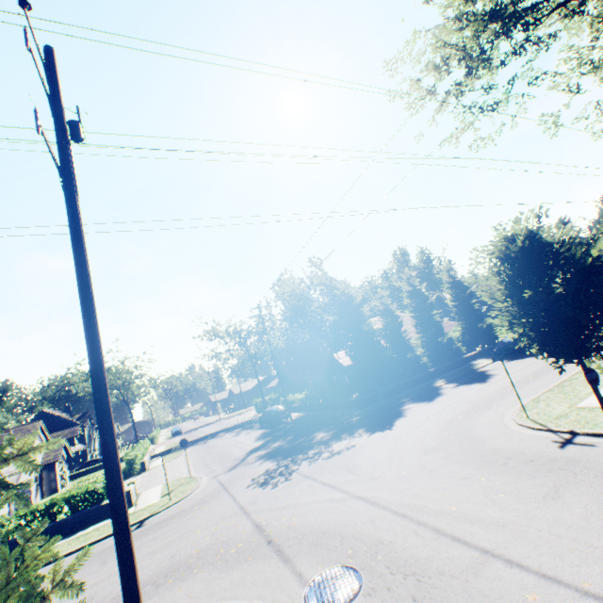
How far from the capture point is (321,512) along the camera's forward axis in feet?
28.6

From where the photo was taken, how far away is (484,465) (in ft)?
27.4

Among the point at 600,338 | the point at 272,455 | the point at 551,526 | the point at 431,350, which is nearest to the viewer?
the point at 551,526

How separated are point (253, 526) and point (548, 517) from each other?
760 centimetres

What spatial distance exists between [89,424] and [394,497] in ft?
211

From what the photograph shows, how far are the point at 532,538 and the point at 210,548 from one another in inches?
317

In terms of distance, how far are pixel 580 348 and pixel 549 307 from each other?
1.41 m

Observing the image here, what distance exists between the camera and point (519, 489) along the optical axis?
6.81 meters

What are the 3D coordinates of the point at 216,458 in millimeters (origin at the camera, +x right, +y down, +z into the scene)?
(-6315, 11618, 22328)

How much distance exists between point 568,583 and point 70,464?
60.2m

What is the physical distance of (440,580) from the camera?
5.03 m

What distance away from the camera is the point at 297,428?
24219 millimetres

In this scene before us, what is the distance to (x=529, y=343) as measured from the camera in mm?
9125

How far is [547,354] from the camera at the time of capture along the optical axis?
8914 mm

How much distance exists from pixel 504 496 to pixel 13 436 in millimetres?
9114

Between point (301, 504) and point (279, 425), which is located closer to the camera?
point (301, 504)

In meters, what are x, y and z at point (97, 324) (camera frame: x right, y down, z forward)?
(-3.34, 0.38, 4.93)

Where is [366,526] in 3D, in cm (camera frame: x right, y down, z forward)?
(158, 542, 727)

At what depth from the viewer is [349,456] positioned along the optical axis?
12.9 m

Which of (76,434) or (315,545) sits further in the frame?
(76,434)

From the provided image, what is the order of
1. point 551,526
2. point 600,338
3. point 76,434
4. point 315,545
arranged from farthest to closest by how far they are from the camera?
point 76,434, point 600,338, point 315,545, point 551,526

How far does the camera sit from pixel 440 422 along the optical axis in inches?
532

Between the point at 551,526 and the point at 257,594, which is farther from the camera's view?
the point at 257,594
